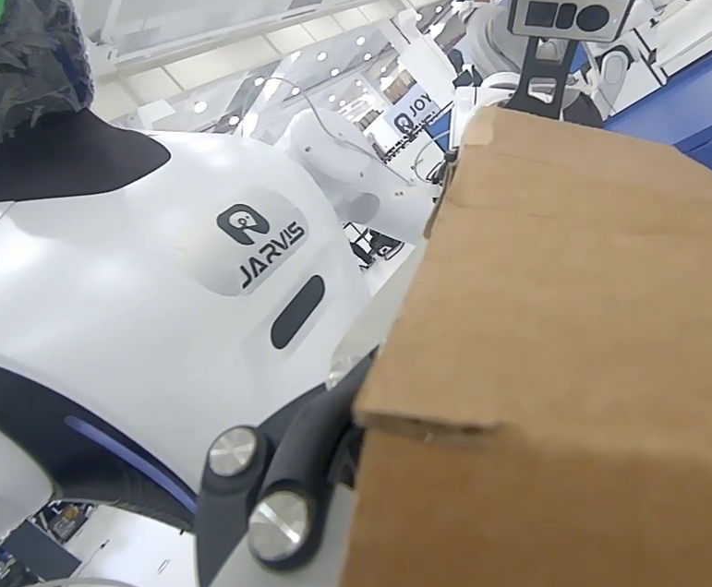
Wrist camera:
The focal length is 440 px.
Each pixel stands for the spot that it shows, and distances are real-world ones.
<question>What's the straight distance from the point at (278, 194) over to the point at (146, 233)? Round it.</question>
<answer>0.10 m</answer>
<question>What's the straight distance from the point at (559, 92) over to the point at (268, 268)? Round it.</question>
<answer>0.23 m</answer>
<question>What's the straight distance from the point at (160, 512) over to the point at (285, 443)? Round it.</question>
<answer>0.31 m</answer>
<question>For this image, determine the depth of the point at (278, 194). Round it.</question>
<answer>Its depth is about 0.36 m.</answer>
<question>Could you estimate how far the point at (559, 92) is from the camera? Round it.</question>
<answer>0.25 m from the camera.</answer>
